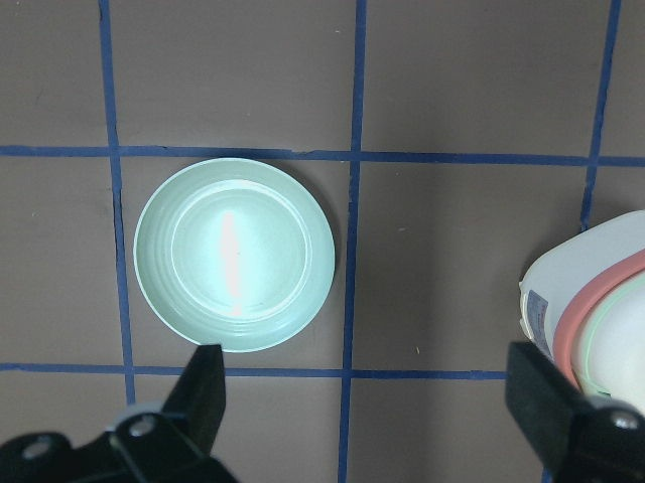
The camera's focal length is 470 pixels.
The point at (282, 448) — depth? Approximately 51.7 centimeters
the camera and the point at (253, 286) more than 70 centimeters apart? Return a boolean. False
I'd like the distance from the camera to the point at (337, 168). Approximately 47.5 centimeters
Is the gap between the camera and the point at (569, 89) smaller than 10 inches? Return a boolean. False
